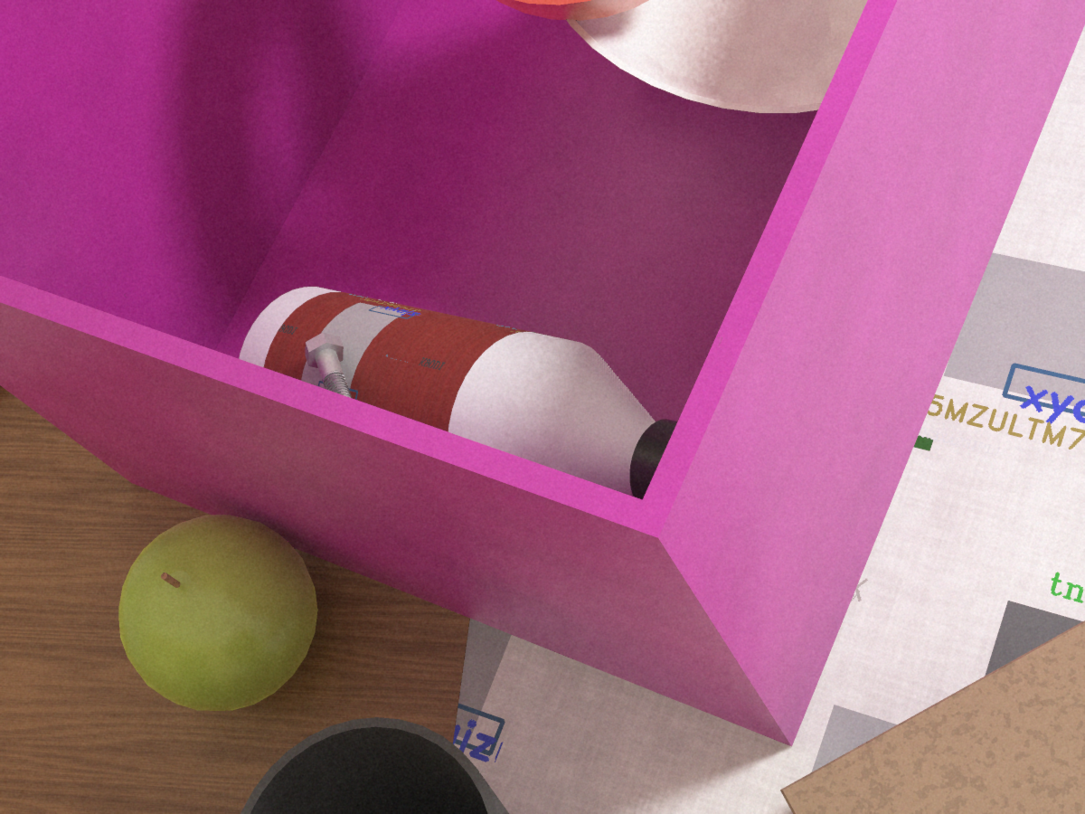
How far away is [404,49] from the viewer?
0.764 metres

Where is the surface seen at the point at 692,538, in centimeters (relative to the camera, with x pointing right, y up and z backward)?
(3.7, -3.3, -42.4)

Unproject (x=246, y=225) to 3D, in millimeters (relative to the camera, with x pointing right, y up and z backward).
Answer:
(-126, 77, -719)

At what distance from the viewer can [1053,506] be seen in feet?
1.977

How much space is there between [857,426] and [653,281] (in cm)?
16.1

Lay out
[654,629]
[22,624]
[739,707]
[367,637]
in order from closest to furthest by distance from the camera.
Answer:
[654,629] → [739,707] → [367,637] → [22,624]

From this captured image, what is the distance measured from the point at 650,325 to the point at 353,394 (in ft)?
0.448

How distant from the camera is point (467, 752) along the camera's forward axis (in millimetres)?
626

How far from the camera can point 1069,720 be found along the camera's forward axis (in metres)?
0.539

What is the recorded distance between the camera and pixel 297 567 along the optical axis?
0.630 m

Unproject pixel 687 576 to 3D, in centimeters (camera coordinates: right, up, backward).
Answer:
(3.7, -4.3, -43.0)

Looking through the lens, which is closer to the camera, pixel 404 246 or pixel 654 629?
pixel 654 629

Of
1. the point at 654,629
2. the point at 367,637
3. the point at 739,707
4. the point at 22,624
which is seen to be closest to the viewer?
the point at 654,629

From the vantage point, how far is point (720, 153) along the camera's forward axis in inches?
27.41

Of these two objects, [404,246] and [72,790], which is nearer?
[72,790]

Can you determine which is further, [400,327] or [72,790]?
[72,790]

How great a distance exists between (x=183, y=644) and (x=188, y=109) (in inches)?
8.26

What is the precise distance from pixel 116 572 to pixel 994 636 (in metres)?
0.350

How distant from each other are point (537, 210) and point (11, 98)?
8.79 inches

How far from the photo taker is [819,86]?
0.586 m

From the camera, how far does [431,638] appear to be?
2.124ft

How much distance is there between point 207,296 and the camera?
2.329 feet

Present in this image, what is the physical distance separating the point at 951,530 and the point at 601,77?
252mm
